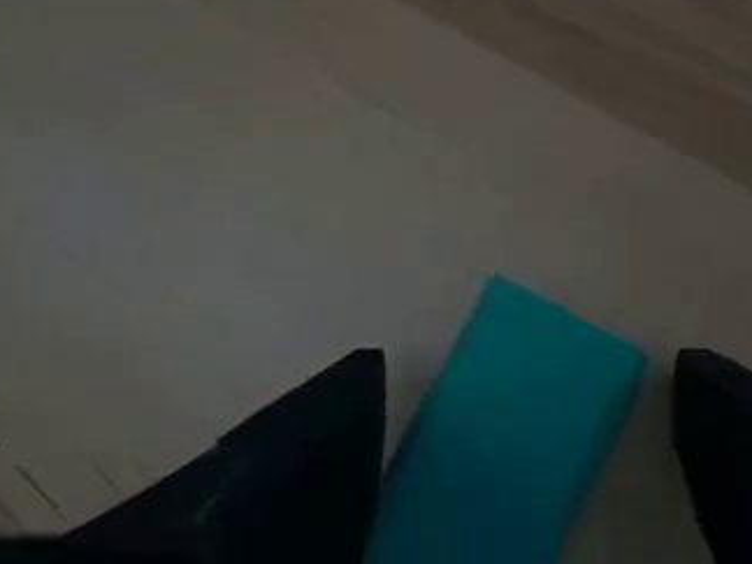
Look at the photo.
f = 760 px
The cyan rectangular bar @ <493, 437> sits 12 mm from the gripper's fingertips.
